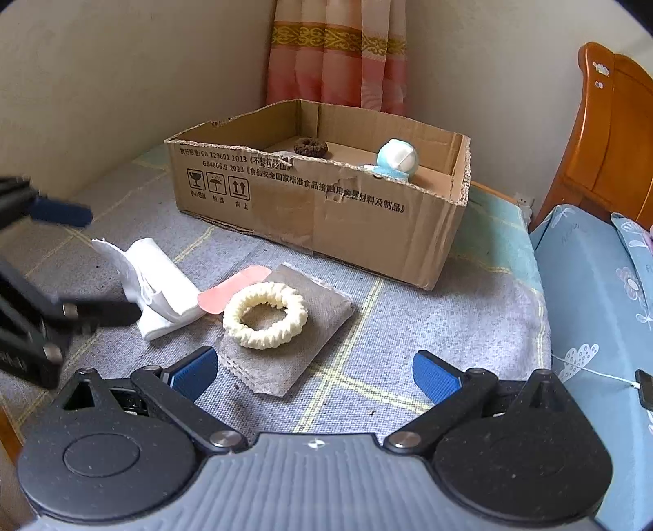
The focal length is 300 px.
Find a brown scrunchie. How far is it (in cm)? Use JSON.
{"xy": [310, 146], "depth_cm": 35.1}
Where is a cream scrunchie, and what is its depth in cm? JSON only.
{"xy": [265, 314], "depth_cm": 17.6}
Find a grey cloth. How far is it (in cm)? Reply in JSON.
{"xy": [321, 327], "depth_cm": 17.9}
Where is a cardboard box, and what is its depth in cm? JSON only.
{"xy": [327, 204], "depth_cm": 20.3}
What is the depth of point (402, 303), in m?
0.213
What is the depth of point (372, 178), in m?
0.177
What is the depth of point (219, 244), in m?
0.247
